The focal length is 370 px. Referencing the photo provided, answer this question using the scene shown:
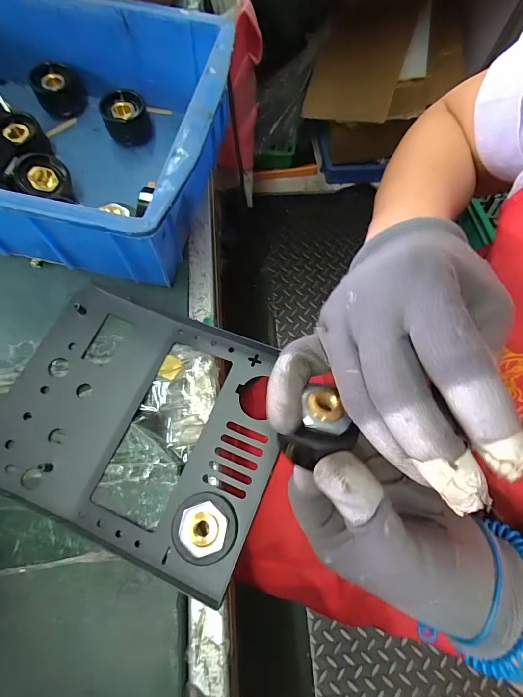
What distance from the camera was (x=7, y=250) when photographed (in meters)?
0.289

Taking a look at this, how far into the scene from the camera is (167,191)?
0.223m

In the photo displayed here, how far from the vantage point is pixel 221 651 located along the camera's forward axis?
0.708ft

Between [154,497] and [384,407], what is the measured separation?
0.170m

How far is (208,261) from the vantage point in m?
0.310

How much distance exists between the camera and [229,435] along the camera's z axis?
0.244 m

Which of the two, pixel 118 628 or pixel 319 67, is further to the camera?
pixel 319 67

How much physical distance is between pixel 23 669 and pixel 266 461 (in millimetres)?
177

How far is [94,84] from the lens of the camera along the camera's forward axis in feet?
1.133

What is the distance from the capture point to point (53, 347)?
0.886 feet

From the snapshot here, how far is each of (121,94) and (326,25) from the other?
88.6 cm

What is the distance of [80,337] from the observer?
274 millimetres

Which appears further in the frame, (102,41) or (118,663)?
(102,41)

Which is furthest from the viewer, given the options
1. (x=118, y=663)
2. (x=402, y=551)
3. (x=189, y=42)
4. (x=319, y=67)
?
(x=319, y=67)

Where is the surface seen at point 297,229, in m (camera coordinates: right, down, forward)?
(0.123, -0.407, 1.271)

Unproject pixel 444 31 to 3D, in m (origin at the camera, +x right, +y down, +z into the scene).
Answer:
(0.423, -0.734, 0.858)

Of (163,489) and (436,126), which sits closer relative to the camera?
(163,489)

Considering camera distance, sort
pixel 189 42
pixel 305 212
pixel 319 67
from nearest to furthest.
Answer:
pixel 189 42 < pixel 319 67 < pixel 305 212

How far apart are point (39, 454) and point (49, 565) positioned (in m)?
0.067

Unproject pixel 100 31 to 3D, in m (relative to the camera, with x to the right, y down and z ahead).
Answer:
(-0.131, -0.258, 0.302)

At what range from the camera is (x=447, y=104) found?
0.314m

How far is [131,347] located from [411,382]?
0.677 feet

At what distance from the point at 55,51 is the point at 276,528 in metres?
0.480
